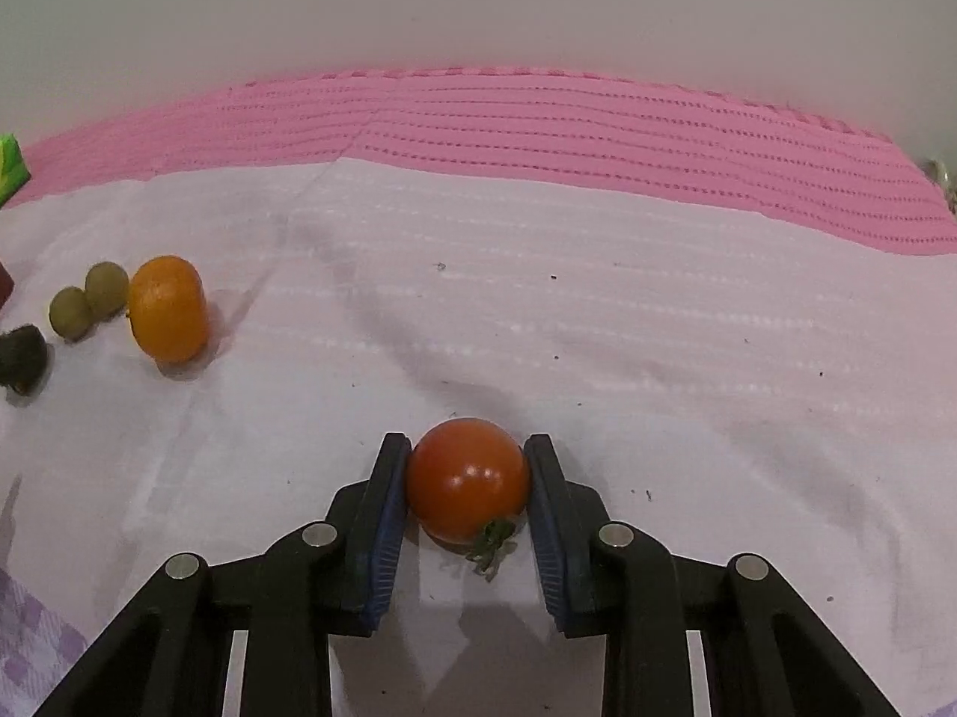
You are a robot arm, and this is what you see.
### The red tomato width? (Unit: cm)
3

